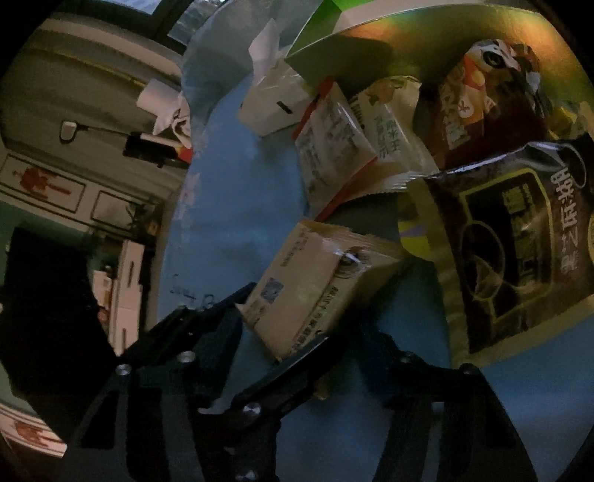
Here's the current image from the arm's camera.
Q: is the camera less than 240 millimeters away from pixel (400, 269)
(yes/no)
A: yes
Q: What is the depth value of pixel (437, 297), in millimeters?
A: 91 millimeters
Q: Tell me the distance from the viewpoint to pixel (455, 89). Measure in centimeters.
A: 7.7 centimeters
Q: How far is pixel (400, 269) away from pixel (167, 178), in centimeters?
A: 204.5 centimeters
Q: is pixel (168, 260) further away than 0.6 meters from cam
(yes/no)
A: no
